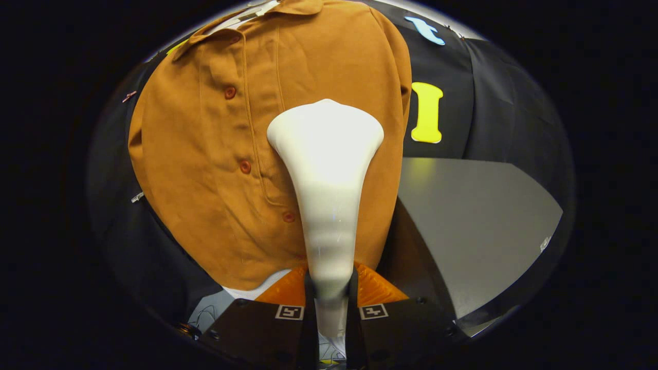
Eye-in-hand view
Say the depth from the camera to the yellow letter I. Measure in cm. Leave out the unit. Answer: 59.2
